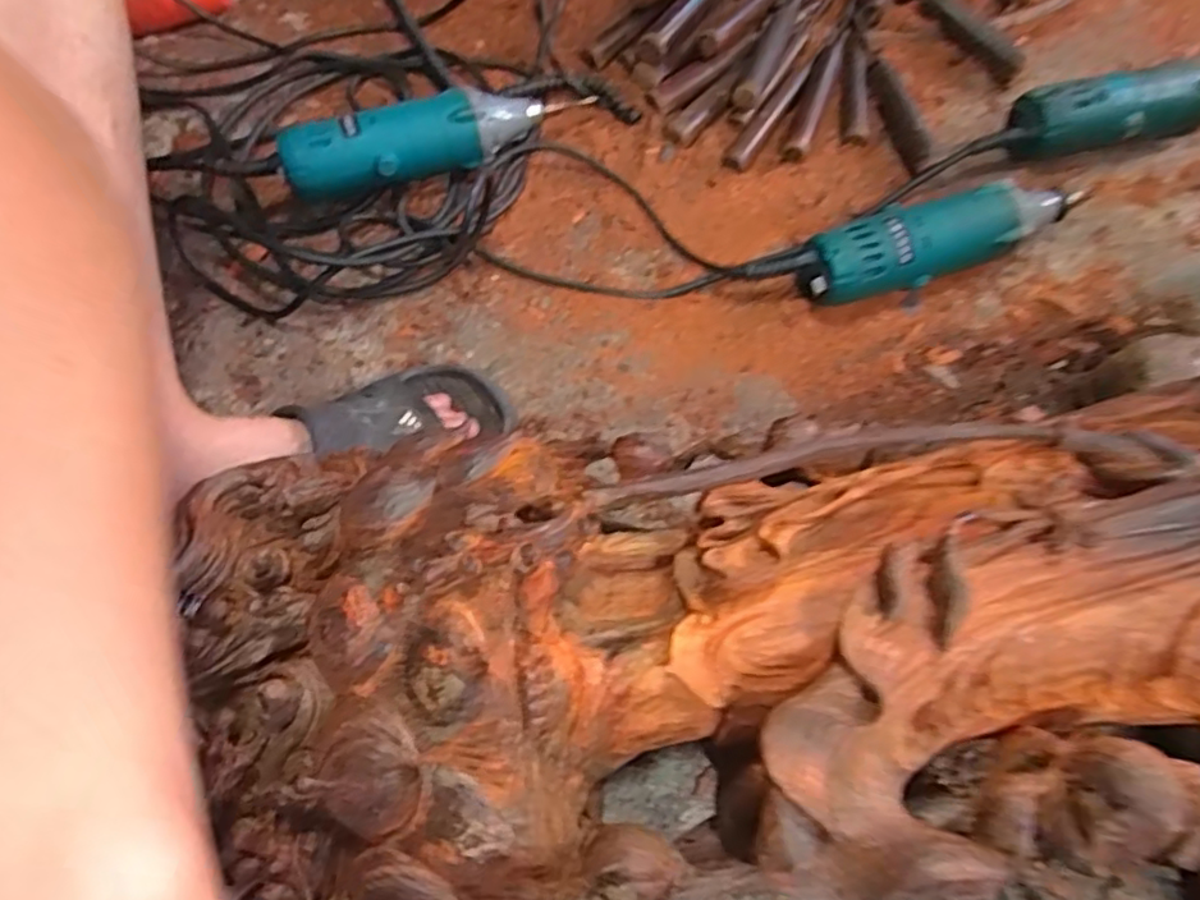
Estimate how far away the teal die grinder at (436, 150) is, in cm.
54.1
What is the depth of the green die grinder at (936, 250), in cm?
50.1
